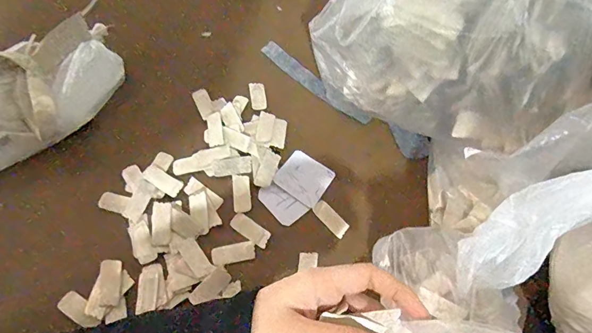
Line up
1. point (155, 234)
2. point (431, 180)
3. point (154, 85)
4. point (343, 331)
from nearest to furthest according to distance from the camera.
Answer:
point (343, 331), point (155, 234), point (431, 180), point (154, 85)

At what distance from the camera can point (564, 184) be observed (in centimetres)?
25.4

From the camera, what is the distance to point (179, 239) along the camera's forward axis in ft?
1.247

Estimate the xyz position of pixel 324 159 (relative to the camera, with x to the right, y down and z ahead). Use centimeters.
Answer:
(3.2, -0.7, 43.6)

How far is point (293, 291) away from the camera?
256 mm

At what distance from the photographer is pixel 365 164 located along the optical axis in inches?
17.38

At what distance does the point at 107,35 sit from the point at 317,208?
1.060ft

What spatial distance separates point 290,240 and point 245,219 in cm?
4.9

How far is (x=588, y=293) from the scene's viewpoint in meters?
0.281

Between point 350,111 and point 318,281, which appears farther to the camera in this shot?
point 350,111

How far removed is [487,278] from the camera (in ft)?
0.971

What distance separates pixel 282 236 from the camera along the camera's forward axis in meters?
0.395

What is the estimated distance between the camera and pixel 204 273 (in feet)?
1.199

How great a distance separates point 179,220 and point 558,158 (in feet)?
1.068

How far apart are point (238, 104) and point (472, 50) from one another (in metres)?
0.244

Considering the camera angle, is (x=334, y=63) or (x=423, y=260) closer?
(x=423, y=260)

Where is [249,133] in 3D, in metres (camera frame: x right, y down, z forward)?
(-0.051, -0.036, 0.436)

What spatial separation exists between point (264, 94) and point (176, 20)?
0.184 m

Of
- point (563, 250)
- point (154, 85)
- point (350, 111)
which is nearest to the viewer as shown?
point (563, 250)

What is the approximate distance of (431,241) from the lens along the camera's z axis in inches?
14.06

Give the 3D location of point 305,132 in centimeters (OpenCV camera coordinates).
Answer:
(1.0, -3.9, 44.8)

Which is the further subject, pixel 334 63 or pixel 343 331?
pixel 334 63

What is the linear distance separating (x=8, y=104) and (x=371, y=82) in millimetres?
372
